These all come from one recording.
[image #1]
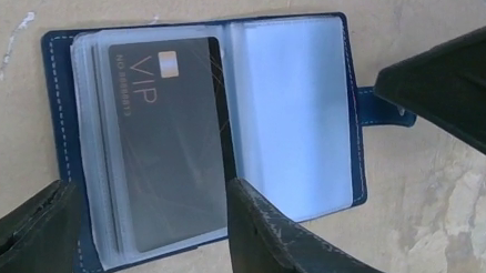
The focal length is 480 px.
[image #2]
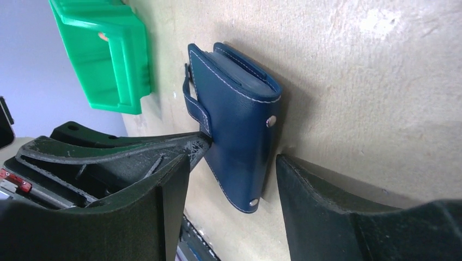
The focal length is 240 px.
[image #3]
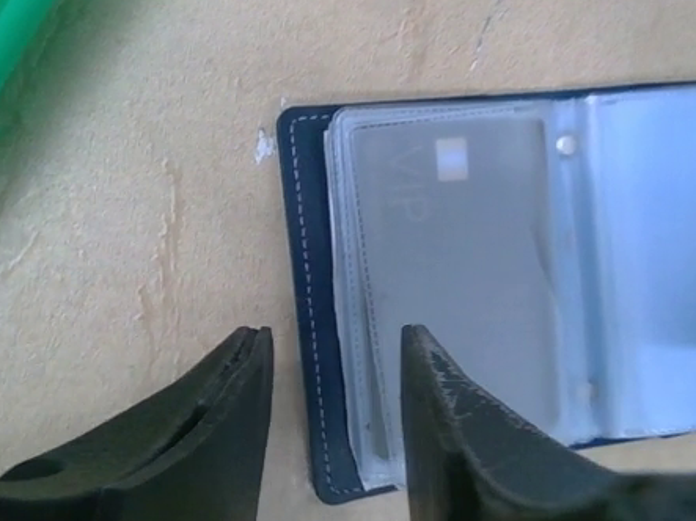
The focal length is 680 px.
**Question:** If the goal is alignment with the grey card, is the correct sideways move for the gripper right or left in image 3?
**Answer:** right

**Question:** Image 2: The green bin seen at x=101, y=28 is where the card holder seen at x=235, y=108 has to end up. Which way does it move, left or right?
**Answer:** left

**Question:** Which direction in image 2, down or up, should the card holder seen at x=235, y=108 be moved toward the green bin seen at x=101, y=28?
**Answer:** up

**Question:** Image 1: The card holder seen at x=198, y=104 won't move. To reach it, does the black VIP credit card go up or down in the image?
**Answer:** up

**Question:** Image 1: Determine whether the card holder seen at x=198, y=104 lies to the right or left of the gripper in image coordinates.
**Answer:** right

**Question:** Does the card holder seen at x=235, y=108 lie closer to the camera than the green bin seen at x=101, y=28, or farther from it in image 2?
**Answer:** closer

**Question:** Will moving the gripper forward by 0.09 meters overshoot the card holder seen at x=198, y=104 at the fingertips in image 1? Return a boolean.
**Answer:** true

